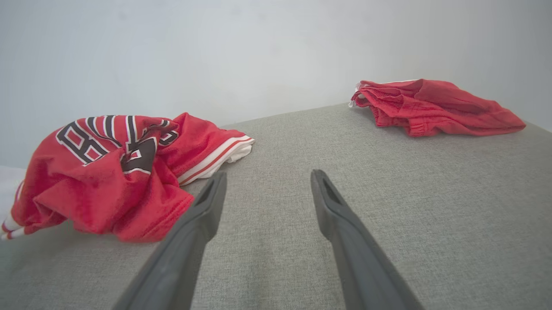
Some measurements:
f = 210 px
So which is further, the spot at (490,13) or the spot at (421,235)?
The spot at (490,13).
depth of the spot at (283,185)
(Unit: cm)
Roughly 23.1 cm.
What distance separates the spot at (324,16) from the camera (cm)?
Roughly 46.4 cm.
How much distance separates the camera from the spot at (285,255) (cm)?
Roughly 16.9 cm.
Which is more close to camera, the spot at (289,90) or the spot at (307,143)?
The spot at (307,143).
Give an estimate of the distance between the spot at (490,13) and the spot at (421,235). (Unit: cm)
Roughly 63.6 cm.
